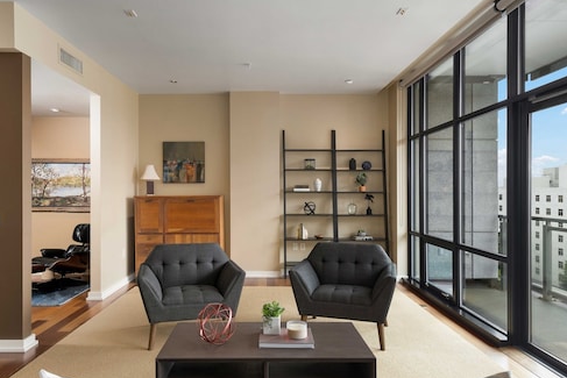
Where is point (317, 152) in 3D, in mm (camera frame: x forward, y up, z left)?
(7291, 612, -566)

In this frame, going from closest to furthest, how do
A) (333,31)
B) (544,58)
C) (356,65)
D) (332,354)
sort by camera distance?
(332,354) → (544,58) → (333,31) → (356,65)

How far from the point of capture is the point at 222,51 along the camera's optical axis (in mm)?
4974

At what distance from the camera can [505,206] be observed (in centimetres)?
401

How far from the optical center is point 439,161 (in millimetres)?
5632

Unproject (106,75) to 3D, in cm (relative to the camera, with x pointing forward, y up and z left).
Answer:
(579, 156, 242)

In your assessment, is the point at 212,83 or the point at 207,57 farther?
the point at 212,83

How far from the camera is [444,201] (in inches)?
216

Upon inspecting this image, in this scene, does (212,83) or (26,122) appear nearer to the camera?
(26,122)

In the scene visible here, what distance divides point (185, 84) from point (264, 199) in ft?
7.19

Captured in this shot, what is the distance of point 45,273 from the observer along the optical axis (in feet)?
20.4

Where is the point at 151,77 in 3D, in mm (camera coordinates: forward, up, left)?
(6101, 1605, 1890)

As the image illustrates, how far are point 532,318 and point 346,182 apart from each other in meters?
3.89

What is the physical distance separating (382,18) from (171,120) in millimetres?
4256

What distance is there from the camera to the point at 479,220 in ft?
14.8

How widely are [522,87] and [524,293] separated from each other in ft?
5.79

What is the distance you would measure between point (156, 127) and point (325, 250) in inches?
159

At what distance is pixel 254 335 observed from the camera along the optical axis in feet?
9.46

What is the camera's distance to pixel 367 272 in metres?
4.38

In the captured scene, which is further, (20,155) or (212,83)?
(212,83)

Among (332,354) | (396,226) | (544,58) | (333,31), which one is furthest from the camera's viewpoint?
(396,226)

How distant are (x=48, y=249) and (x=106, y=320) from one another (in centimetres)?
332

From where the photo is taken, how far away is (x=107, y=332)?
13.9ft
